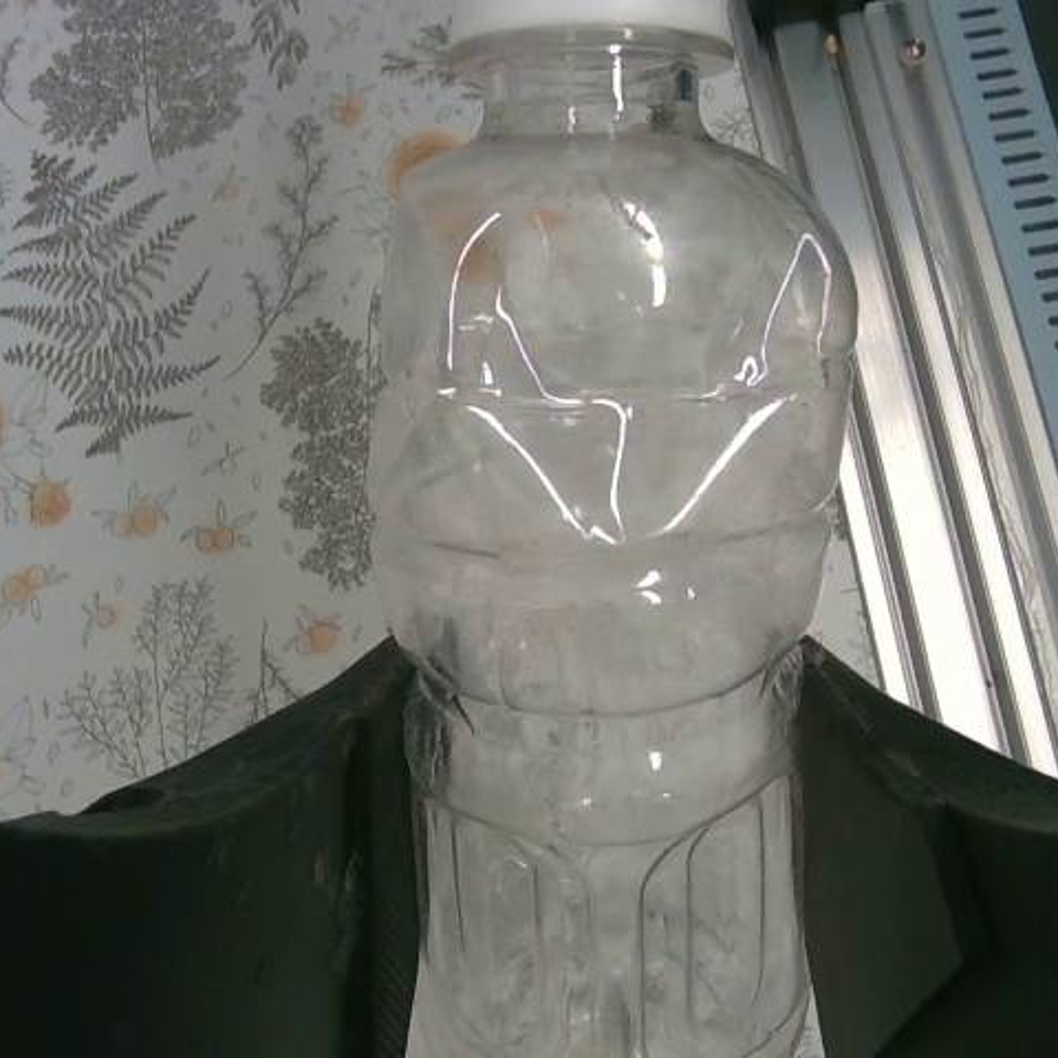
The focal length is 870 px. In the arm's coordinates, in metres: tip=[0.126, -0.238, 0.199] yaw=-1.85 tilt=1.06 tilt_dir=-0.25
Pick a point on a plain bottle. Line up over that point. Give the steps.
Plain bottle: pixel (611, 441)
Going straight down, the gripper lands at: (609, 639)
Gap right in the image ≈ 0.005 m
Gap up in the image ≈ 0.015 m
Image right, in the arm's axes = (cos(yaw), sin(yaw)) = (cos(-1.85), sin(-1.85)) = (-0.276, -0.961)
Image up, in the arm's axes = (-sin(yaw), cos(yaw)) = (0.961, -0.276)
Move = gap right * image right + gap up * image up = 0.005 * (-0.276, -0.961) + 0.015 * (0.961, -0.276) = (0.013, -0.009) m
Goal = tip + move = (0.126, -0.238) + (0.013, -0.009) = (0.139, -0.247) m
Length of the move = sqrt(0.013^2 + (-0.009)^2) = 0.016 m
Lined up to begin with (within 0.02 m)? 0.016 < 0.02, so yes
